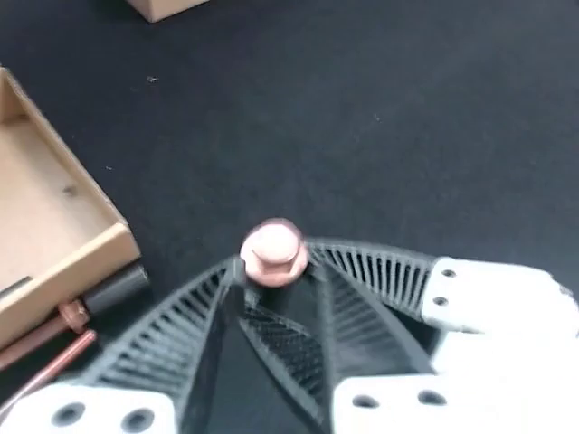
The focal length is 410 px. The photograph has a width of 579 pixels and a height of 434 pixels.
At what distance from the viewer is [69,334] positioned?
219mm

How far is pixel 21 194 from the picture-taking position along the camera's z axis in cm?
24.9

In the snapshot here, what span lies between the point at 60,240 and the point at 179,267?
2.72 inches

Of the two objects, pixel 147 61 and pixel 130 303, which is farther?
pixel 147 61

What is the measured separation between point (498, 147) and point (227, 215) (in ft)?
0.716

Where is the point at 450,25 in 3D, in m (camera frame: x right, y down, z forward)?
(0.158, -0.173, 0.384)

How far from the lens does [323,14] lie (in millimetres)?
367

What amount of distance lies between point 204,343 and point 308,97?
258 millimetres

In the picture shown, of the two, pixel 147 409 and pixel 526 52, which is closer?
pixel 147 409

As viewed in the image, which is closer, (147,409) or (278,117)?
(147,409)

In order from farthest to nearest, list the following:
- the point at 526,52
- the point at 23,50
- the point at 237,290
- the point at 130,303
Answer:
the point at 526,52 → the point at 23,50 → the point at 130,303 → the point at 237,290

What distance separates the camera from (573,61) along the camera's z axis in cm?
38.3

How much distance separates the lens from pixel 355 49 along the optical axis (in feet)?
1.155

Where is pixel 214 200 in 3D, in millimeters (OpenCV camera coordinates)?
(-43, -8, 270)

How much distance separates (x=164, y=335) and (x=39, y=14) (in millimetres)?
325

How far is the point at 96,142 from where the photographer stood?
0.274m

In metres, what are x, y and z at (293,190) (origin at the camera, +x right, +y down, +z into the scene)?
(0.009, -0.015, 0.282)

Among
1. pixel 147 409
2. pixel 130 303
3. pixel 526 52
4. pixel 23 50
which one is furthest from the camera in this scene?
pixel 526 52

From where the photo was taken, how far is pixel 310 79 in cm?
33.0

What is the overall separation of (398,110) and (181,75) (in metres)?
0.170

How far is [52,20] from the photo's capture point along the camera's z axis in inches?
12.39

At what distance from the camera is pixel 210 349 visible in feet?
0.329

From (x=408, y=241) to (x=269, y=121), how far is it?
13.2cm
